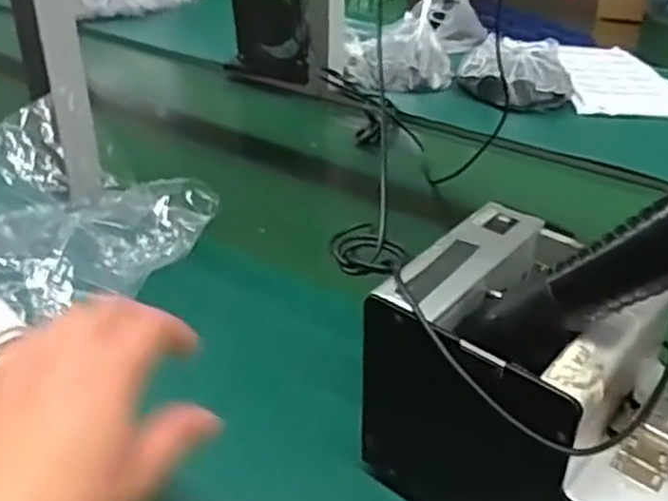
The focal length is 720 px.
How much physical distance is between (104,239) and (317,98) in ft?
1.588

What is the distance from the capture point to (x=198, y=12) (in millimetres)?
1485

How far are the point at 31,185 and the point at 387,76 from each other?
21.99 inches

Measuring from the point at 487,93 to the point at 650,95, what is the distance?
0.231 meters

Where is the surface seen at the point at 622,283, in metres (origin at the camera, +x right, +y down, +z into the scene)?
(0.132, 0.015, 0.330)

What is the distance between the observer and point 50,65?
0.681 metres

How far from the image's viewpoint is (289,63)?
3.610 feet

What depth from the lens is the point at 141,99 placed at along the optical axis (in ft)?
4.790

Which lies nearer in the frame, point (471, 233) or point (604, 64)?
point (471, 233)

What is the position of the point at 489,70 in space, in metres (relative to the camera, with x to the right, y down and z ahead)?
(0.222, -0.256, 1.030)

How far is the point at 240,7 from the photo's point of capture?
1.086 meters

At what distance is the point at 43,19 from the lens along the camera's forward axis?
26.01 inches

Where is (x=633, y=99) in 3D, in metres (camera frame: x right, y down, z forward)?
(0.425, -0.214, 1.024)

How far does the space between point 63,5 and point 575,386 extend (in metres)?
0.574

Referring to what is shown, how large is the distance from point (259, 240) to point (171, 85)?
88.3cm

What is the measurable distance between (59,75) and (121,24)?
783 millimetres

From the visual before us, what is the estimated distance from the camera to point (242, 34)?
3.639 feet

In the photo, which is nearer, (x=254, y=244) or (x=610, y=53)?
(x=254, y=244)

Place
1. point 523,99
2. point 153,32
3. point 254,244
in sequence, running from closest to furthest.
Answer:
point 254,244 < point 523,99 < point 153,32

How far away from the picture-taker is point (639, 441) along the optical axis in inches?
14.43

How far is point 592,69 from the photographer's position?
1.115 metres

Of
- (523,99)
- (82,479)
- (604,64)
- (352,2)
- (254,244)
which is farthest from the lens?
(352,2)

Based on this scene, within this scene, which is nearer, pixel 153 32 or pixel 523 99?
pixel 523 99
